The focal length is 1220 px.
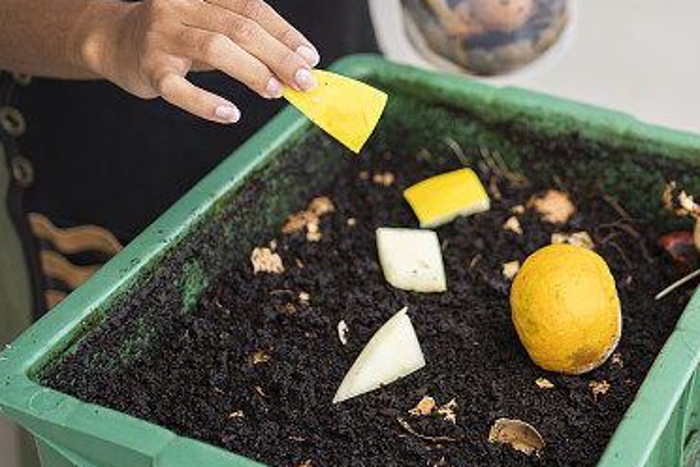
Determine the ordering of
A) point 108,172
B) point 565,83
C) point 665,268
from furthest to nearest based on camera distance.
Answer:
point 565,83, point 108,172, point 665,268

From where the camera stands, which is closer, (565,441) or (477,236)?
(565,441)

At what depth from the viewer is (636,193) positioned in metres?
1.08

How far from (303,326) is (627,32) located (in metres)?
1.52

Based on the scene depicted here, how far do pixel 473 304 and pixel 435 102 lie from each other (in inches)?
9.5

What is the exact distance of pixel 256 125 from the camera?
4.37 ft

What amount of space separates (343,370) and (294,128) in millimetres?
265

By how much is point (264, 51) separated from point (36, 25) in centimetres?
25

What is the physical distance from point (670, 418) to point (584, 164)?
11.3 inches

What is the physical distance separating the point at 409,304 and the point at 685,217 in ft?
0.85

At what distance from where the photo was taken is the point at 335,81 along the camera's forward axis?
88 centimetres

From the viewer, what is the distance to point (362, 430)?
0.88 m

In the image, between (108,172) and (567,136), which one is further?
(108,172)

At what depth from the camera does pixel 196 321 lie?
98 cm

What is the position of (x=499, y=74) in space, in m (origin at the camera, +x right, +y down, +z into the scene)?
(0.15, -0.16, 1.20)

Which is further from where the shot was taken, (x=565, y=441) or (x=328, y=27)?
(x=328, y=27)

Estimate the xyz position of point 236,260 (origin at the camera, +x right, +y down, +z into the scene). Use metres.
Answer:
(-0.09, 0.02, 1.05)

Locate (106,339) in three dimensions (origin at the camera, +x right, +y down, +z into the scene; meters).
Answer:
(-0.18, 0.08, 0.94)

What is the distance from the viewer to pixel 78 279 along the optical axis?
1.37m

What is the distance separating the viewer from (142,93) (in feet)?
2.96

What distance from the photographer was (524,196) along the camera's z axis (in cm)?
112

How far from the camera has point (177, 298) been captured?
3.28 ft

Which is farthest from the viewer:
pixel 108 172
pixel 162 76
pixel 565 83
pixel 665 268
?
pixel 565 83
